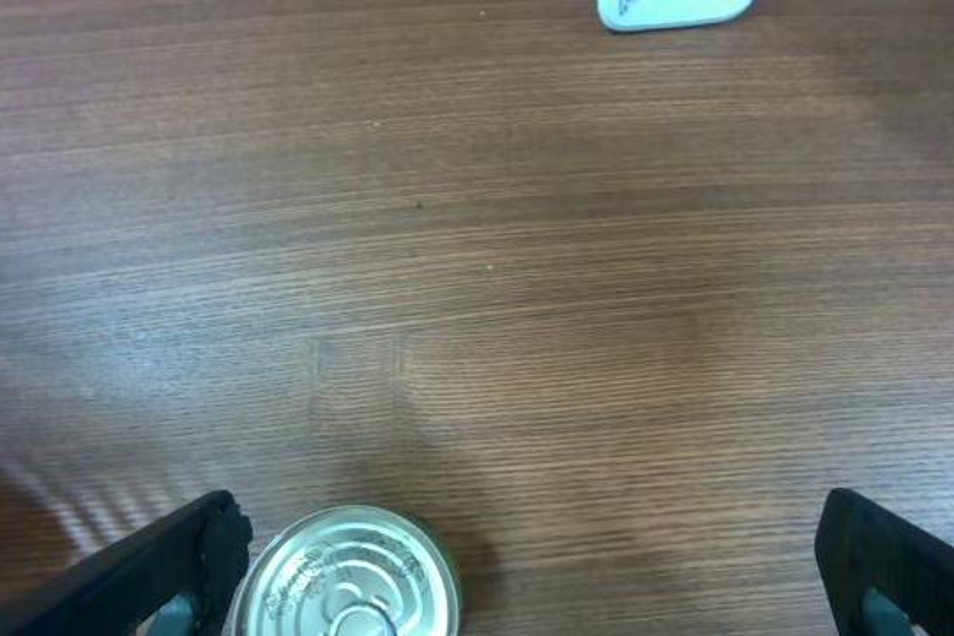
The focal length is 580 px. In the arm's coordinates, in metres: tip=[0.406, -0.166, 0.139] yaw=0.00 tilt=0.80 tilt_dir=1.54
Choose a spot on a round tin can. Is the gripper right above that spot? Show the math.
Round tin can: at (348, 576)
Going straight down, the gripper lands at: (517, 521)
Error right in the image: about -0.059 m
Error up in the image: about -0.019 m
Image right, in the arm's axes = (cos(yaw), sin(yaw)) = (cos(0.00), sin(0.00)) = (1.000, 0.000)
Image up, in the arm's axes = (-sin(yaw), cos(yaw)) = (0.000, 1.000)
Move = error right * image right + error up * image up = -0.059 * (1.000, 0.000) + (-0.019) * (0.000, 1.000) = (-0.059, -0.019) m
New position = tip + move = (0.406, -0.166) + (-0.059, -0.019) = (0.347, -0.185) m
Distance to move = sqrt((-0.059)^2 + (-0.019)^2) = 0.062 m
Lined up (within 0.02 m)? 0.062 >= 0.02, so no
